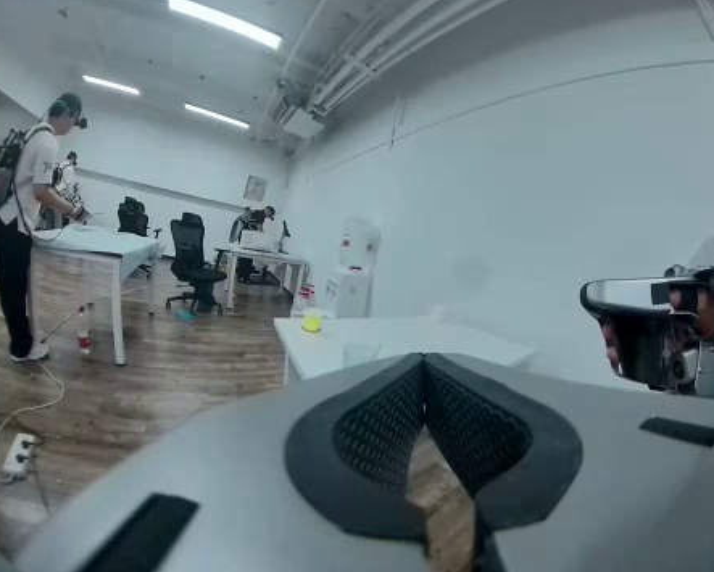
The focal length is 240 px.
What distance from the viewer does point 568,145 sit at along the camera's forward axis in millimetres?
760

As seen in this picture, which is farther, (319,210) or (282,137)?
(282,137)

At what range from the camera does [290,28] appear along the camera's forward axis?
2.000 m

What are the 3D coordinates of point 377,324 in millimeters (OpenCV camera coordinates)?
(88, 169, 1070)

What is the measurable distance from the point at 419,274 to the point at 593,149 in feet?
4.229

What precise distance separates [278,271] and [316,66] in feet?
12.785

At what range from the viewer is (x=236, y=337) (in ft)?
7.988

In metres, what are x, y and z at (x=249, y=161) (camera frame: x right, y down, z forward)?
(-2.651, -2.760, 5.211)

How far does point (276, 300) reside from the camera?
3.945 meters

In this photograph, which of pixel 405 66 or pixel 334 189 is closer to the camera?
pixel 405 66

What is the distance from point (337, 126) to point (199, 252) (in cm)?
272.5

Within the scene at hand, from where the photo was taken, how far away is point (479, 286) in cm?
122.6

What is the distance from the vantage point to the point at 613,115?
0.536 meters

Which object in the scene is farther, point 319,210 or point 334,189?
point 319,210

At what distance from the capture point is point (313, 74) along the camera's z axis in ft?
9.191

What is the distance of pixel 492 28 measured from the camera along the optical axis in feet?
3.451

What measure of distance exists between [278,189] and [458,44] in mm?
5227

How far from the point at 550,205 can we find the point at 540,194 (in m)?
0.084

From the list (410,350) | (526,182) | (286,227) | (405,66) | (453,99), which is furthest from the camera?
(286,227)

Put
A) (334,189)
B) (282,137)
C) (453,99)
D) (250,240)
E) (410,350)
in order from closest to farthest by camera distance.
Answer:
(410,350) < (453,99) < (334,189) < (250,240) < (282,137)

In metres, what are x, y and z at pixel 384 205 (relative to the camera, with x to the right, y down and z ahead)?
(0.228, -0.714, 2.074)

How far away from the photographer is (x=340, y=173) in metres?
3.004

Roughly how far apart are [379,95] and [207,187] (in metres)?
4.390
